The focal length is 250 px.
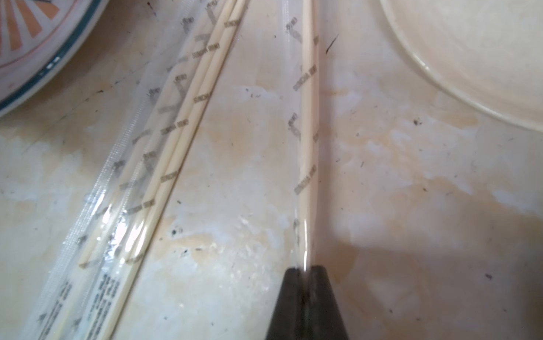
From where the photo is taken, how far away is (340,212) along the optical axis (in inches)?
4.34

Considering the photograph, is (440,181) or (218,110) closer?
(440,181)

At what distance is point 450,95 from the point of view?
3.86 inches

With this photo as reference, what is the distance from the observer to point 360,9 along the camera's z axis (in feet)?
0.364

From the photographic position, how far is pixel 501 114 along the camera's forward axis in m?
0.079

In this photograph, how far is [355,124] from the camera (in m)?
0.110

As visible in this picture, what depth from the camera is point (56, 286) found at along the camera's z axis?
139 mm

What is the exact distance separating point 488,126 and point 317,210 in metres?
0.083

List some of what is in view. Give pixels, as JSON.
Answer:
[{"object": "clear sleeve", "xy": [301, 103]}]

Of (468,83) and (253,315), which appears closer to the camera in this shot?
(468,83)

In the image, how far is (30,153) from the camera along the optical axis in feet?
0.496

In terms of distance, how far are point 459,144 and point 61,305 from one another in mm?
198

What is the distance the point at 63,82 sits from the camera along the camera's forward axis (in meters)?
0.148

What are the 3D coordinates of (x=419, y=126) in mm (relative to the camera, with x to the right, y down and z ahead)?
(68, -18, 104)

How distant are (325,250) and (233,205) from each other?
47mm

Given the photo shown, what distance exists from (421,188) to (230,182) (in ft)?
0.287

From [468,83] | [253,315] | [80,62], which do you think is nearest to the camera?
[468,83]

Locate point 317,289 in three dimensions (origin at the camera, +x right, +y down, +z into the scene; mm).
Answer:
(16, 37, 85)
